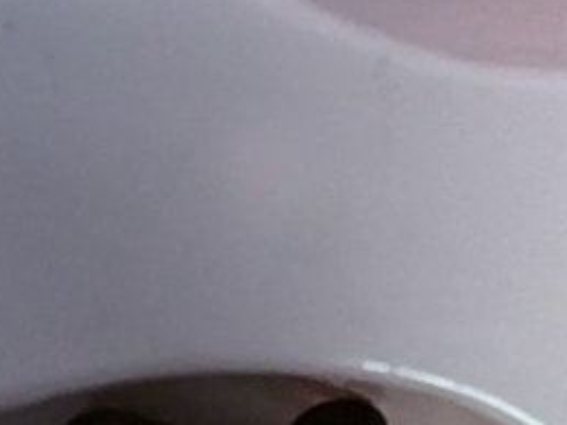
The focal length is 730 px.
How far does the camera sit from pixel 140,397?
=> 9.4 cm
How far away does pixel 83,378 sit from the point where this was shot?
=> 5.4 cm
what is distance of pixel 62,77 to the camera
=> 5.1 cm
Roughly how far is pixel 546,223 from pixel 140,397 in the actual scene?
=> 5.6 cm
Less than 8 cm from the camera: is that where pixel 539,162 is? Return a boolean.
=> True
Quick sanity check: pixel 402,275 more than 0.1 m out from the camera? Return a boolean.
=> False
